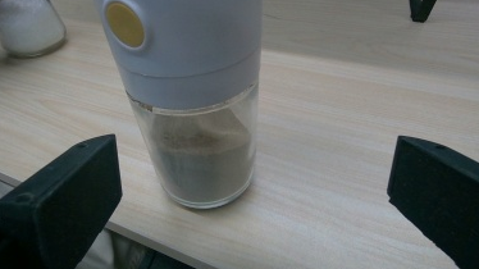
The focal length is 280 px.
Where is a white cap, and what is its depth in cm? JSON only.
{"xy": [181, 16], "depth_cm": 6.7}
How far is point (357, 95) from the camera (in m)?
0.202
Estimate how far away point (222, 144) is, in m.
0.106
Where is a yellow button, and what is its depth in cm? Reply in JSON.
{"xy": [123, 18], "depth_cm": 6.9}
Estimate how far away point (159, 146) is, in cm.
10.8
